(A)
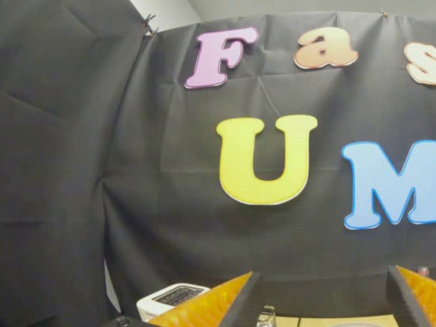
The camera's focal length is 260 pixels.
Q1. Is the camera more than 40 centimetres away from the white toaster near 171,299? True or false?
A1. True

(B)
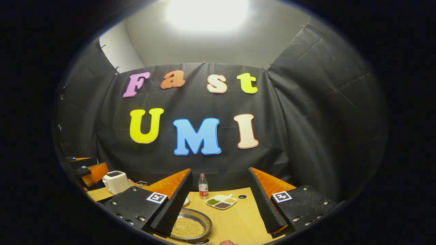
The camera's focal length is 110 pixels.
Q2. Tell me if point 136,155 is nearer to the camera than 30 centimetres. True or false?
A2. False

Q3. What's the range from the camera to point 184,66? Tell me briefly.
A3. I'd estimate 91.4 centimetres.

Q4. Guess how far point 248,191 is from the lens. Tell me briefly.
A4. Looks like 61.2 centimetres.

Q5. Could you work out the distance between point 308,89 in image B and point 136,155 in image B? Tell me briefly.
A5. 144.9 centimetres or so.

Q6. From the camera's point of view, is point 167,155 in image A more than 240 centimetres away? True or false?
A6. False

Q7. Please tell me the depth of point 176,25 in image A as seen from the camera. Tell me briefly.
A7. That's 245.5 centimetres.

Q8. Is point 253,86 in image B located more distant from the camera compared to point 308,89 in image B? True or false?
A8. True

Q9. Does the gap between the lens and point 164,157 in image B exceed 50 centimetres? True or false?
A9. True

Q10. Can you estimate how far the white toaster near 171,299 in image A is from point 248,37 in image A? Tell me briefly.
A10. Looks like 119.2 centimetres.

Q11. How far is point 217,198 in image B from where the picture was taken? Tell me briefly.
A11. Roughly 54.8 centimetres.

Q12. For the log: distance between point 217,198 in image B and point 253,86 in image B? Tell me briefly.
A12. I'd say 107.4 centimetres.

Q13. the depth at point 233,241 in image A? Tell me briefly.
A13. I'd estimate 83.5 centimetres.

